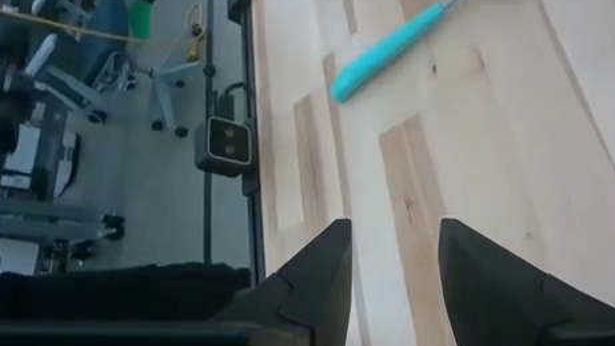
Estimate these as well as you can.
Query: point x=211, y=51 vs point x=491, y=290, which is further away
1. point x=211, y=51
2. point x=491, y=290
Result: 1
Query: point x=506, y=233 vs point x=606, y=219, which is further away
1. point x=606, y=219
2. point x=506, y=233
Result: 2
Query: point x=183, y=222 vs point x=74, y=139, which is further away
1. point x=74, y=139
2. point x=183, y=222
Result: 1
